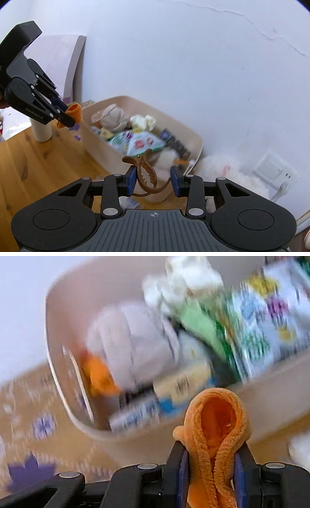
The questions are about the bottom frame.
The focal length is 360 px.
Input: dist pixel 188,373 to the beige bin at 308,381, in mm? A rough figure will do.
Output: Around 101 millimeters
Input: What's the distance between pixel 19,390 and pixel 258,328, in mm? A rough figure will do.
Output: Around 303 millimeters
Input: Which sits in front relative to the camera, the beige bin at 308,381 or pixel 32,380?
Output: The beige bin at 308,381
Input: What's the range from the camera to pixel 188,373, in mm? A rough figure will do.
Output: Around 290 millimeters
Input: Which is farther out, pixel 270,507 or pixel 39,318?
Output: Pixel 39,318
